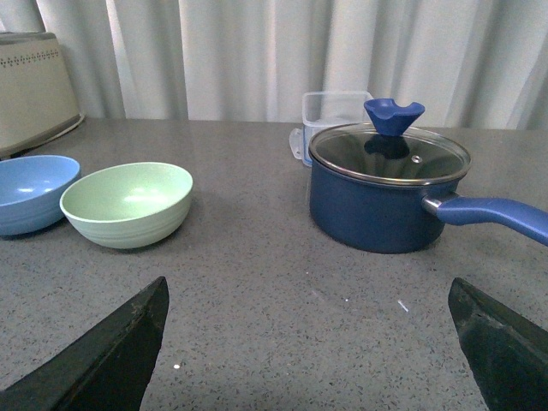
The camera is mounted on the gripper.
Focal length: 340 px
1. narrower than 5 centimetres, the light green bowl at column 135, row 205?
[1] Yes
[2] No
2
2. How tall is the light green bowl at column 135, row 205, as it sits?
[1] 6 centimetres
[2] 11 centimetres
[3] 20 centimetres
1
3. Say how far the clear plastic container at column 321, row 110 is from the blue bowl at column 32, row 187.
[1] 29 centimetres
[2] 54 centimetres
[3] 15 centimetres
2
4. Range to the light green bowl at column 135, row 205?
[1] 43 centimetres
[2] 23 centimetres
1
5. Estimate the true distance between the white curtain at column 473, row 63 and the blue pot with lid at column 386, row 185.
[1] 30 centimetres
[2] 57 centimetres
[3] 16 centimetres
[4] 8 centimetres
2
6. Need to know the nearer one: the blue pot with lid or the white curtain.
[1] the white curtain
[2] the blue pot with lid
2
